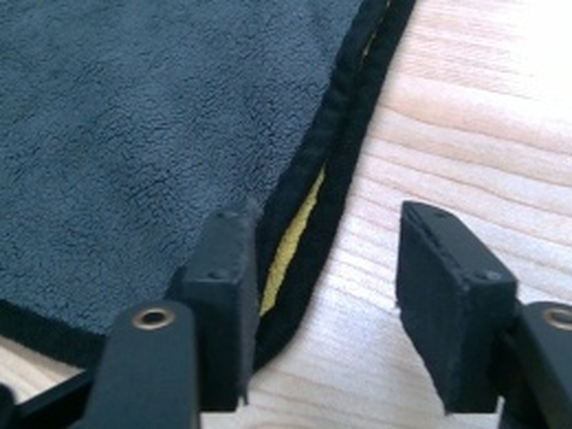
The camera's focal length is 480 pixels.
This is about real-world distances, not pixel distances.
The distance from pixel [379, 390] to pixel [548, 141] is 94 mm.
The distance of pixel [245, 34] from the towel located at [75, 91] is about 71 mm.
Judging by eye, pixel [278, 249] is 147 mm from the camera.
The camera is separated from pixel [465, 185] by 148 mm.
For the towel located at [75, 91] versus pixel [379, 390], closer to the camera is pixel [379, 390].
